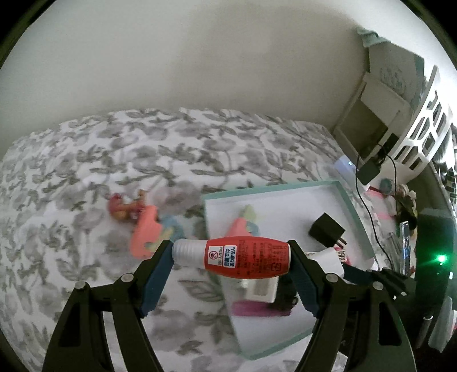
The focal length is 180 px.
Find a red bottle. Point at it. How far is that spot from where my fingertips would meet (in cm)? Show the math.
Where the fingertips would meet: at (227, 242), depth ≈ 13.1 cm
Red bottle: at (242, 257), depth ≈ 9.8 cm
Ahead = object depth - fingertip depth = 9.8 - 13.1 = -3.3 cm
Right of the fingertips ≈ 0.9 cm
Down from the fingertips ≈ 0.1 cm
Distance = sqrt(ahead^2 + right^2 + down^2) = sqrt((-3.3)^2 + 0.9^2 + 0.1^2) = 3.4 cm
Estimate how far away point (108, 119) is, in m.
0.354
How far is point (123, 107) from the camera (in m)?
0.399
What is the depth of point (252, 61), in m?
0.371
